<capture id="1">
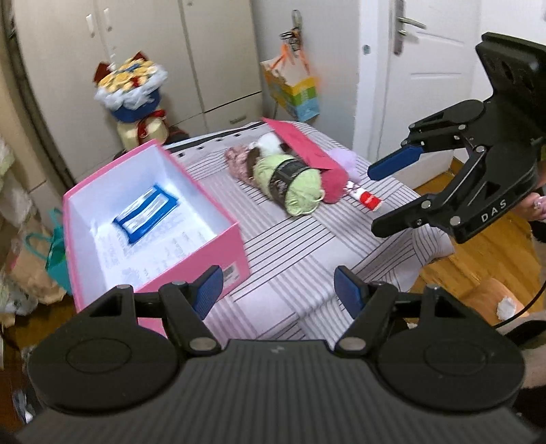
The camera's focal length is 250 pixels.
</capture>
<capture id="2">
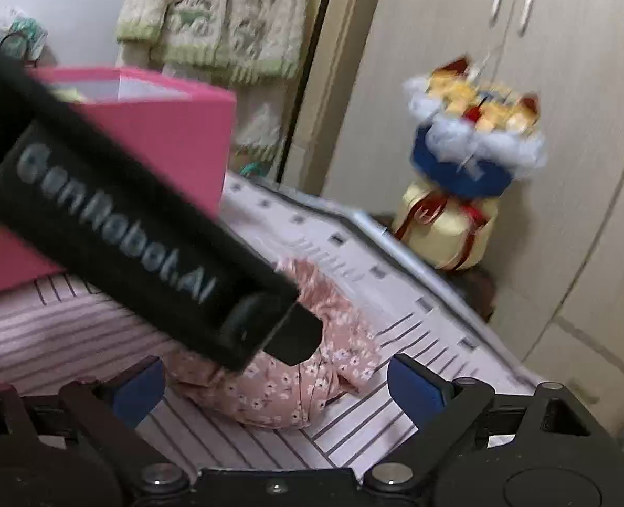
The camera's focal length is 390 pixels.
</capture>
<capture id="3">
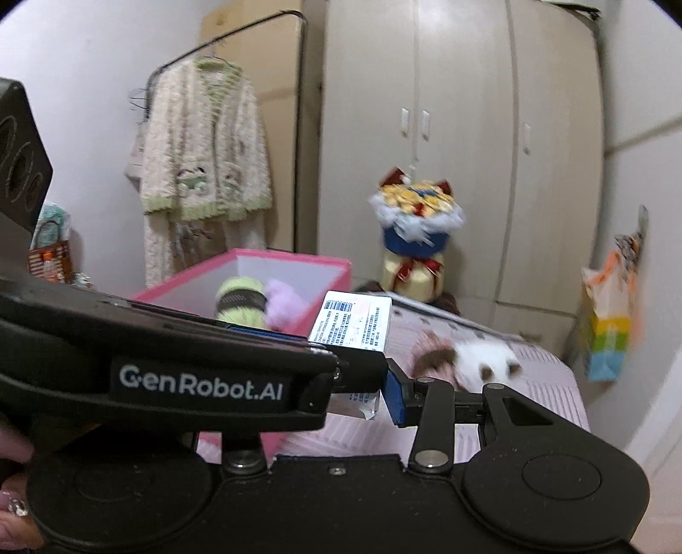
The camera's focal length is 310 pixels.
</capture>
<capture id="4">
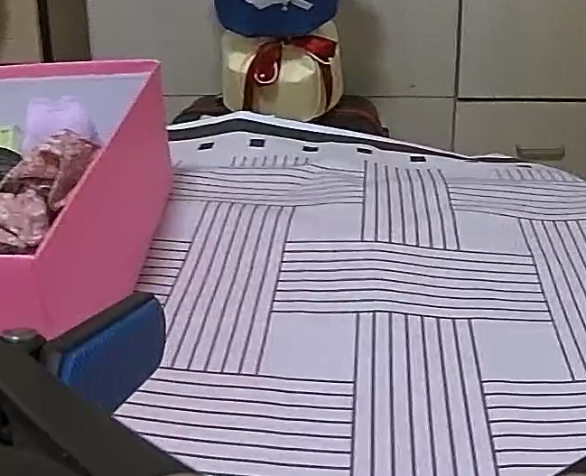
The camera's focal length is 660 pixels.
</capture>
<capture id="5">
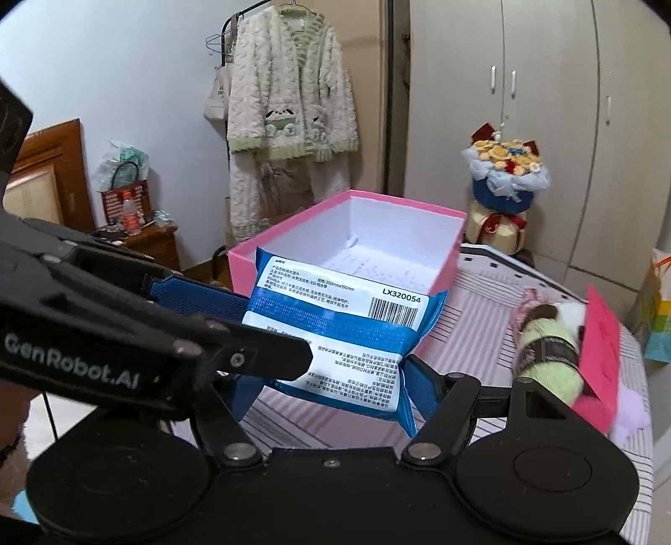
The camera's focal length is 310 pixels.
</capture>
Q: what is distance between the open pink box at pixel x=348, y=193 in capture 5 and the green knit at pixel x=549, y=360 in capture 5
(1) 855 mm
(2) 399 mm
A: 2
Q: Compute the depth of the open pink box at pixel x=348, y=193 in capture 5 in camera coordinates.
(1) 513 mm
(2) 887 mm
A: 1
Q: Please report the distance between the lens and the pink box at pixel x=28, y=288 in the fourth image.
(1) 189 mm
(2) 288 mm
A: 2
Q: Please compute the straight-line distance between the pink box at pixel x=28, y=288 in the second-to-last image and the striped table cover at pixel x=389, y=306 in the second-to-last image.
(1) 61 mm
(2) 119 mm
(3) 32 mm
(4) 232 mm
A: 4
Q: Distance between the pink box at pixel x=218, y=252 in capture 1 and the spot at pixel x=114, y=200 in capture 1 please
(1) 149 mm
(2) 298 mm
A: 2
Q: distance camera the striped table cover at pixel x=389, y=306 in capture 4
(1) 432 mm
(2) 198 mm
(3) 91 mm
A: 1
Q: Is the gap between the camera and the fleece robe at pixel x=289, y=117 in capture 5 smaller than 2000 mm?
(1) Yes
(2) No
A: 1
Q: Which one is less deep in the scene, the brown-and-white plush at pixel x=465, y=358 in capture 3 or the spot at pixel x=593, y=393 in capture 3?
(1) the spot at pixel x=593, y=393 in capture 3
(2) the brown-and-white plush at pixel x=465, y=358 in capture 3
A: 2
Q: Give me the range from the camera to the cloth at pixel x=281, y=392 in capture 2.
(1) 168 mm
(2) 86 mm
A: 1
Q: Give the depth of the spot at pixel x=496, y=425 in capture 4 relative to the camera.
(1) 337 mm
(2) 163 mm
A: 1
